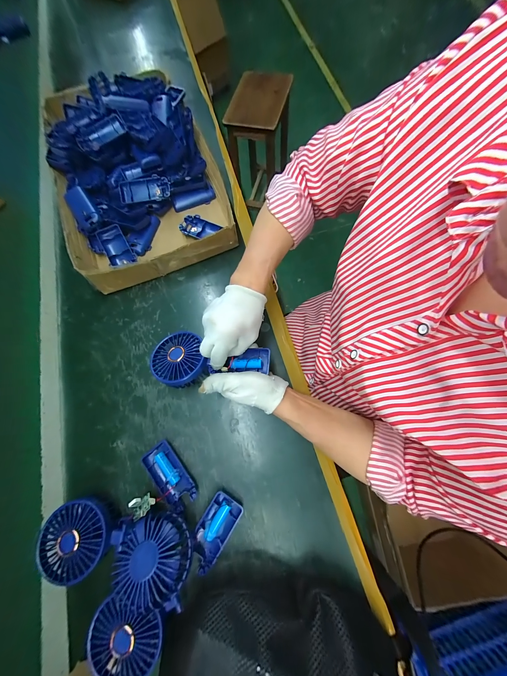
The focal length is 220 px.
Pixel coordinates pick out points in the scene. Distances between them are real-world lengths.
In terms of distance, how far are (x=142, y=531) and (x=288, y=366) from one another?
297mm

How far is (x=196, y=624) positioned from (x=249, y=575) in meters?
0.073

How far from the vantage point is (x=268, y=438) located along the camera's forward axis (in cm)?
35.5

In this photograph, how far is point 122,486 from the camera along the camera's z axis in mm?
337

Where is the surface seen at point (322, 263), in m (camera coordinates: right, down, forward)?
(0.335, -0.366, 1.091)

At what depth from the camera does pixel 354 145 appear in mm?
239

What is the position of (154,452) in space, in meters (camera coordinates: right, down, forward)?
(-0.154, 0.178, 0.346)

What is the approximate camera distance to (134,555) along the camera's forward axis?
10.46 inches

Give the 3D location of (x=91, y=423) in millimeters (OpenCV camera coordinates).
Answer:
(-263, 139, 363)

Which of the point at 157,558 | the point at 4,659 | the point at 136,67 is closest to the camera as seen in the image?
the point at 157,558

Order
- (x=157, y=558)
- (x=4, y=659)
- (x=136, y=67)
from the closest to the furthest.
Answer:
(x=157, y=558) < (x=4, y=659) < (x=136, y=67)

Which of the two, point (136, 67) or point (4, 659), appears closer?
point (4, 659)

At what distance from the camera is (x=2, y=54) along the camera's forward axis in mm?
719

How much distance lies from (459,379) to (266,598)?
0.330 metres

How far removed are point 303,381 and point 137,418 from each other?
28.4 cm

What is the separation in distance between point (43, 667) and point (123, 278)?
564 mm

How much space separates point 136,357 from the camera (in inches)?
15.72

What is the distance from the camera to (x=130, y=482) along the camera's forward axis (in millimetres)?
339

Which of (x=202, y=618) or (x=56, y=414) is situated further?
(x=56, y=414)

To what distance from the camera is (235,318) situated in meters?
0.286

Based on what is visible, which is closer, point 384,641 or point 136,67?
point 384,641

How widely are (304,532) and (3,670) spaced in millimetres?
431

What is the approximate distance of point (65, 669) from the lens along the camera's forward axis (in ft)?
0.931
